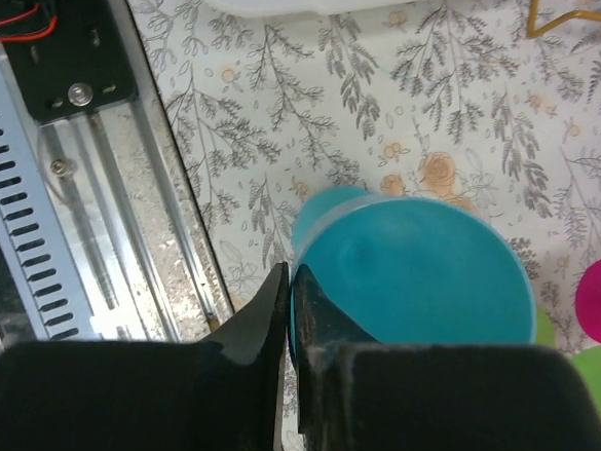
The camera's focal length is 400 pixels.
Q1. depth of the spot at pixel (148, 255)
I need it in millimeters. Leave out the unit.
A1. 280

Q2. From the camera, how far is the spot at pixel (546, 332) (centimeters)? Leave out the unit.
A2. 32.7

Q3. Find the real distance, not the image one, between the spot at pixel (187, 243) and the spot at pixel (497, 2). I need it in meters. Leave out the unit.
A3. 0.303

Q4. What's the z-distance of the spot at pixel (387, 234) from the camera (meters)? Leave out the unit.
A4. 0.171

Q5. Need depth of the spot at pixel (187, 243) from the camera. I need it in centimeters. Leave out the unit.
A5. 28.4

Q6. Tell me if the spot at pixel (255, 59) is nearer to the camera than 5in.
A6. no

